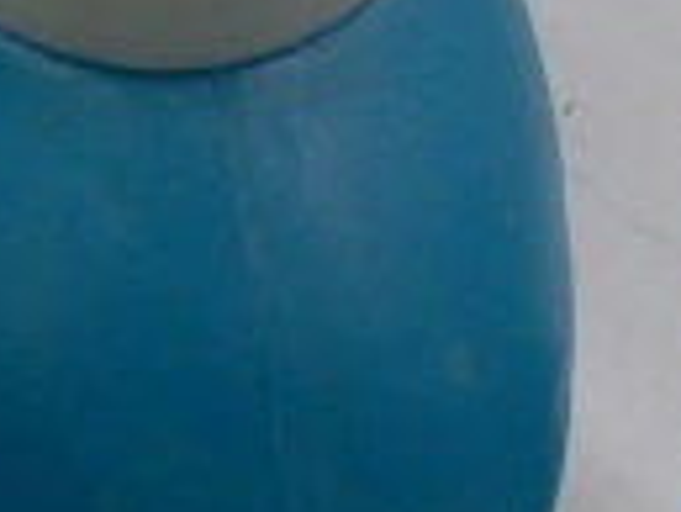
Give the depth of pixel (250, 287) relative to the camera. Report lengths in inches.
2.6
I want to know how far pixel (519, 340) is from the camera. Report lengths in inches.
3.0
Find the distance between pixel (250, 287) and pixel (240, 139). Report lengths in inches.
0.3
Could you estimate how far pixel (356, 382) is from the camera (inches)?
2.7
